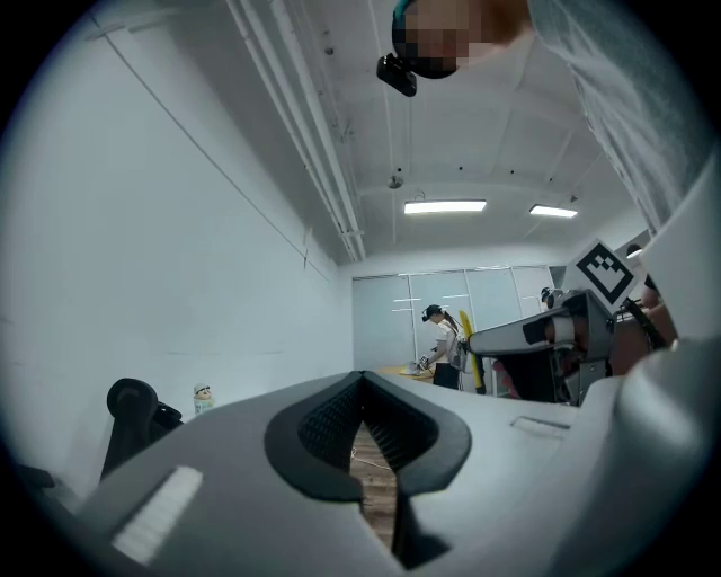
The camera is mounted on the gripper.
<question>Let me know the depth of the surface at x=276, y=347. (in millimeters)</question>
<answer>Approximately 1306mm.</answer>
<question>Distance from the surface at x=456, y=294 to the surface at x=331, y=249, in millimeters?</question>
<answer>Approximately 2403mm.</answer>
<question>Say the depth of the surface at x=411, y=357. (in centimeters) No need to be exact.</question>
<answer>Approximately 258cm.</answer>
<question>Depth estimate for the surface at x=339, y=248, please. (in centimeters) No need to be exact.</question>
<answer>Approximately 340cm.</answer>
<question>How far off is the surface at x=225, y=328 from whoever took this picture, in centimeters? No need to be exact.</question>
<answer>Approximately 86cm.</answer>
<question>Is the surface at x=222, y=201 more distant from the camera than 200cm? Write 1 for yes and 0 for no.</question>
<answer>0</answer>
